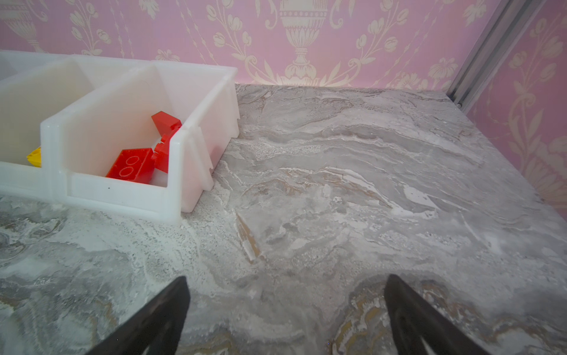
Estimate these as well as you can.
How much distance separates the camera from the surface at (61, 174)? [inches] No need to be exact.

7 inches

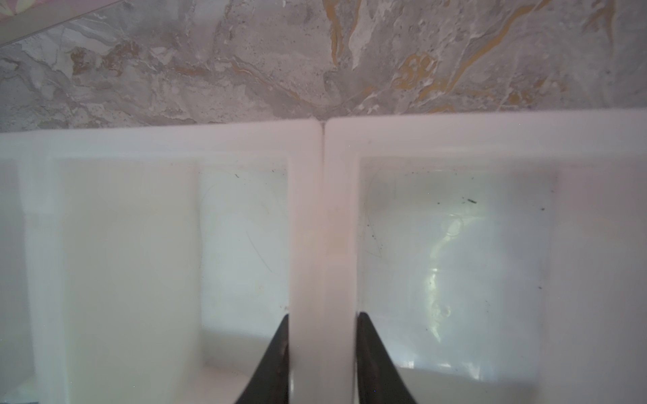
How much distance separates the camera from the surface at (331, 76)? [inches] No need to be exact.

6 inches

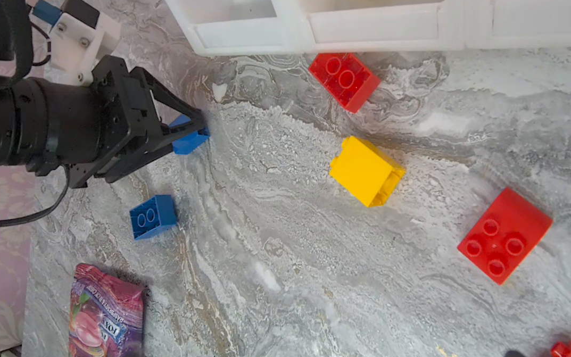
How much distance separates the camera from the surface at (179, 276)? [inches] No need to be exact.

16 inches

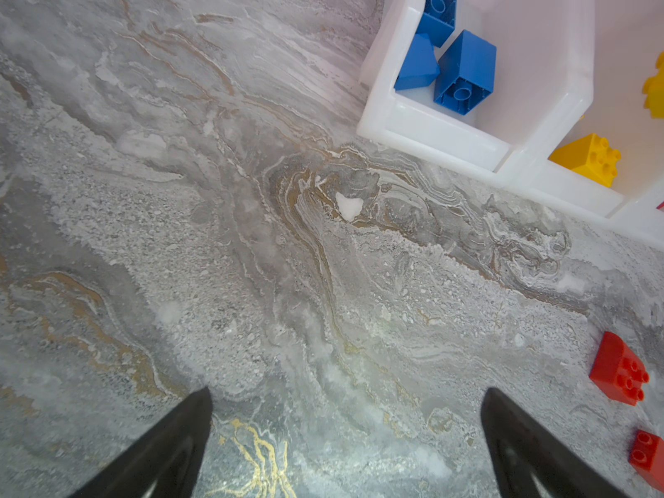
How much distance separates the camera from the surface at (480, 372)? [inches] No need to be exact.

8 inches

